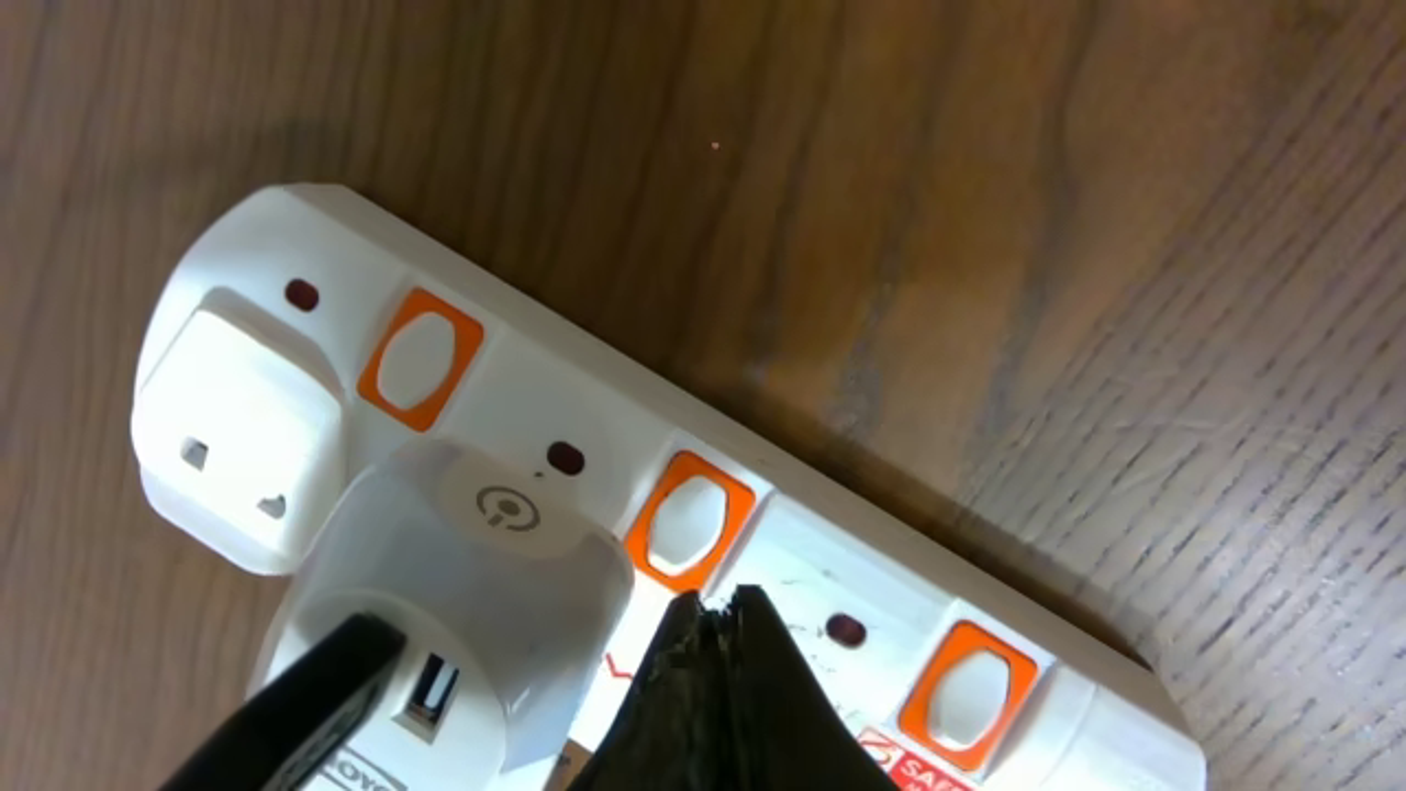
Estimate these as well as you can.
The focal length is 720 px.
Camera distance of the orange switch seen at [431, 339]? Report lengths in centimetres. 12 centimetres
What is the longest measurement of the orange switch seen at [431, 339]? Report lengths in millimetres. 21 millimetres
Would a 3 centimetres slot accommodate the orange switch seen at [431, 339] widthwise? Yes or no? yes
